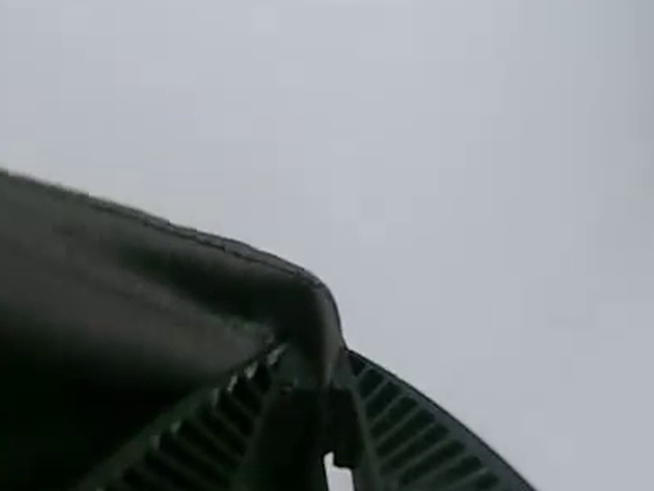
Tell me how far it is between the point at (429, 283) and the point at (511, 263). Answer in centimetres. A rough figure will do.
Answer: Approximately 7 cm
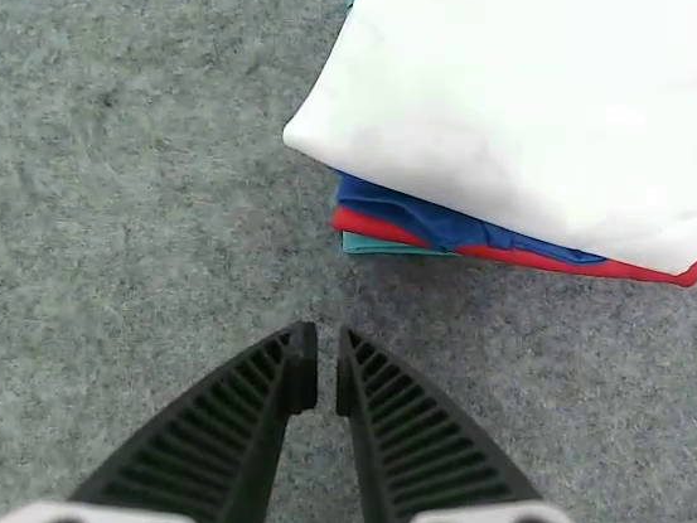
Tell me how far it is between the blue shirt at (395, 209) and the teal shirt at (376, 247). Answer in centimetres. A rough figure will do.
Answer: Approximately 3 cm
